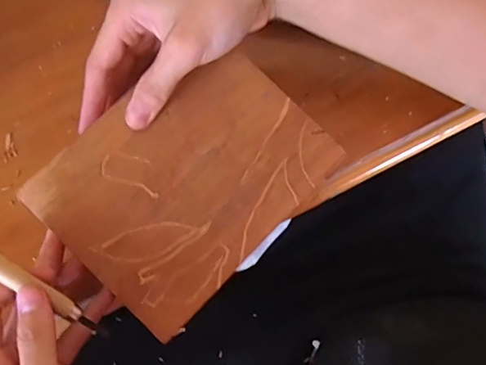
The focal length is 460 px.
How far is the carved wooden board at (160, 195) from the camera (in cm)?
29.9
